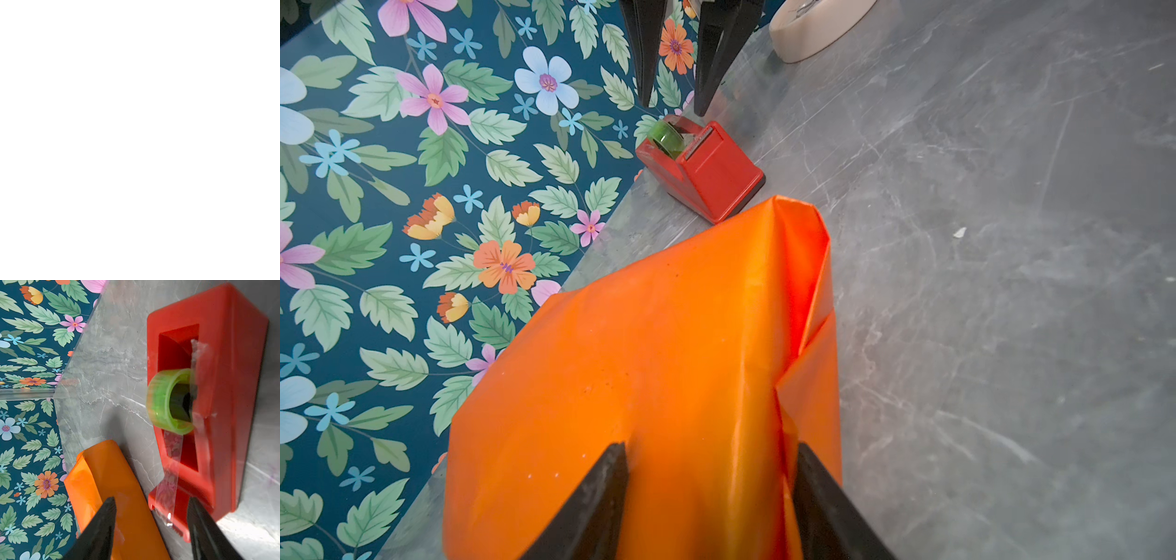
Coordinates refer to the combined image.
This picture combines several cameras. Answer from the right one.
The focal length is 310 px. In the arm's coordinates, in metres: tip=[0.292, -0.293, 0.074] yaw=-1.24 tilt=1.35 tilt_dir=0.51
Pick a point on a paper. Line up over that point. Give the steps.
Paper: at (642, 362)
Where the gripper would land: (707, 463)
Gap right in the image ≈ -0.017 m
Gap up in the image ≈ 0.031 m
Image right, in the arm's axes = (cos(yaw), sin(yaw)) = (cos(-1.24), sin(-1.24)) = (0.325, -0.946)
Image up, in the arm's axes = (-sin(yaw), cos(yaw)) = (0.946, 0.325)
Move = gap right × image right + gap up × image up = -0.017 × (0.325, -0.946) + 0.031 × (0.946, 0.325) = (0.024, 0.026) m
Target = tip + move = (0.292, -0.293) + (0.024, 0.026) = (0.316, -0.267) m
Length of the move = √(0.024² + 0.026²) = 0.035 m
Lined up already (within 0.02 m)? 0.035 ≥ 0.02, so no
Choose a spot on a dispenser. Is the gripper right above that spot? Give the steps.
Dispenser: at (706, 169)
Where the gripper would land: (707, 463)
Gap right in the image ≈ -0.007 m
Gap up in the image ≈ 0.212 m
Image right, in the arm's axes = (cos(yaw), sin(yaw)) = (cos(-1.24), sin(-1.24)) = (0.325, -0.946)
Image up, in the arm's axes = (-sin(yaw), cos(yaw)) = (0.946, 0.325)
Move = gap right × image right + gap up × image up = -0.007 × (0.325, -0.946) + 0.212 × (0.946, 0.325) = (0.198, 0.076) m
Target = tip + move = (0.292, -0.293) + (0.198, 0.076) = (0.490, -0.217) m
Length of the move = √(0.198² + 0.076²) = 0.212 m
Lined up (within 0.02 m)? 0.212 ≥ 0.02, so no
